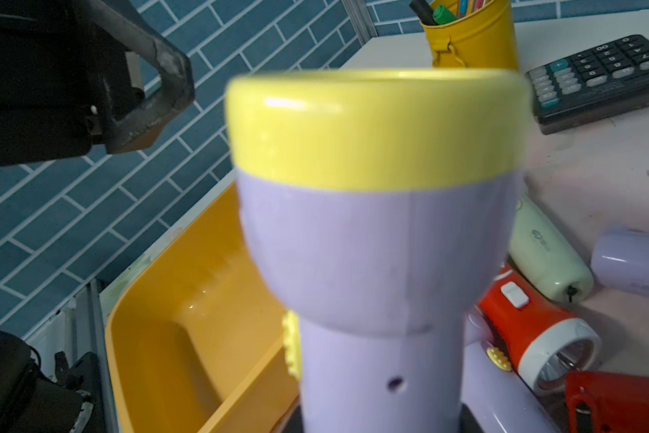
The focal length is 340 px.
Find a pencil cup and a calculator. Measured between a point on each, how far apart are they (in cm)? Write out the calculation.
Pencil cup: at (474, 41), depth ≈ 34.3 cm
Calculator: at (618, 77), depth ≈ 32.4 cm
Difference in the image plane ≈ 13.8 cm
Depth difference = 34.3 - 32.4 = 1.9 cm
Distance = √(difference in the image plane² + depth difference²) = √(13.8² + 1.9²) = 13.9 cm
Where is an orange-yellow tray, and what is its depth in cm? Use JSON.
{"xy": [204, 388], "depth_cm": 33.4}
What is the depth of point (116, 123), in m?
0.158
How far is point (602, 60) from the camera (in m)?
0.352
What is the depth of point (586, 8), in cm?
48.3
